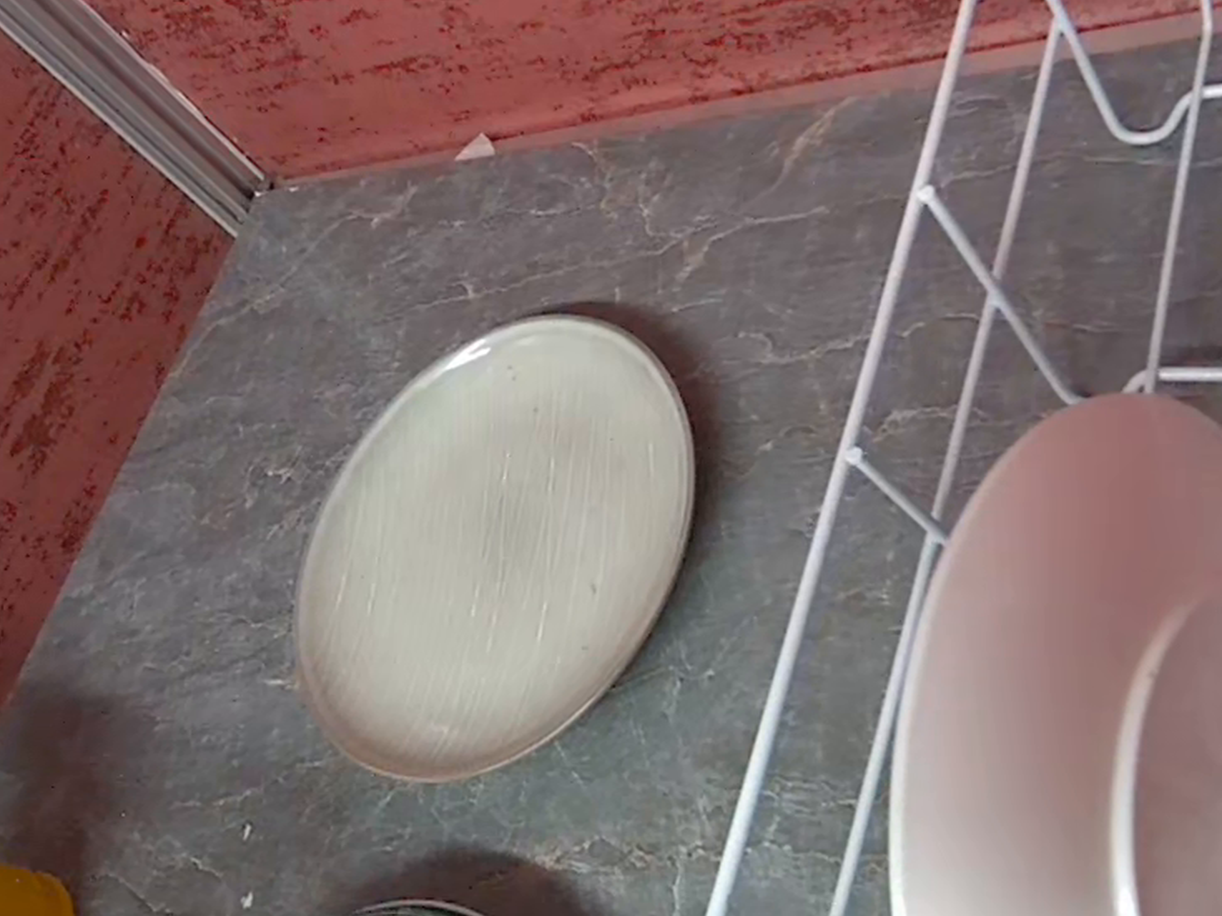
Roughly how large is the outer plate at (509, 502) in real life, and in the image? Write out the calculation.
Actual span ≈ 20.4 cm
Opposite edges: (361, 764), (629, 335)
Apparent span = √((629 - 361)² + (764 - 335)²) = 506 px
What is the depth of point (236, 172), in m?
0.812
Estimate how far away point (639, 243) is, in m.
0.558
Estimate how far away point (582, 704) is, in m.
0.419
